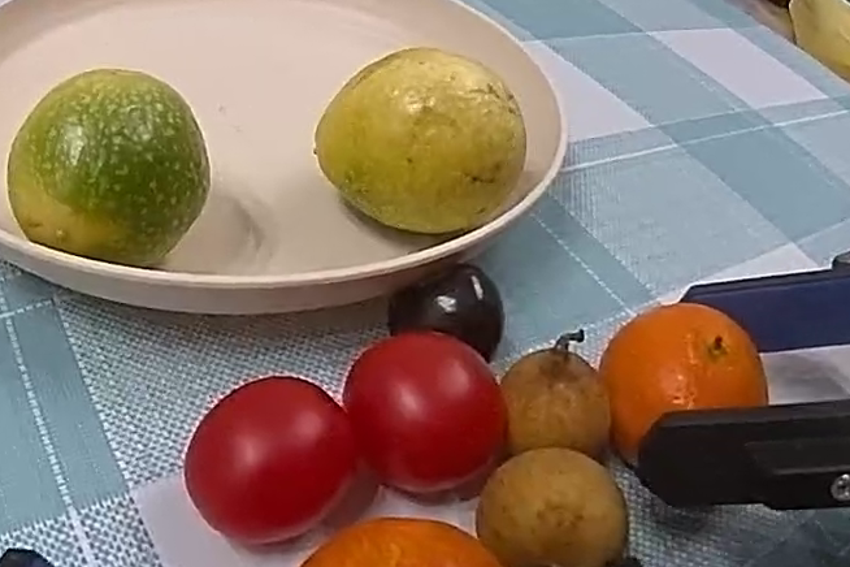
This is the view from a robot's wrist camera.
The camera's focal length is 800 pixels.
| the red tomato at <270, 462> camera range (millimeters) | 138 |
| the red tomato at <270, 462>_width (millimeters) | 31 |
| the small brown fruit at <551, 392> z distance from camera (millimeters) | 156 |
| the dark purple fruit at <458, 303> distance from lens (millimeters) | 171 |
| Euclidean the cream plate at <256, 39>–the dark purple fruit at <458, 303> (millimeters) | 163 |
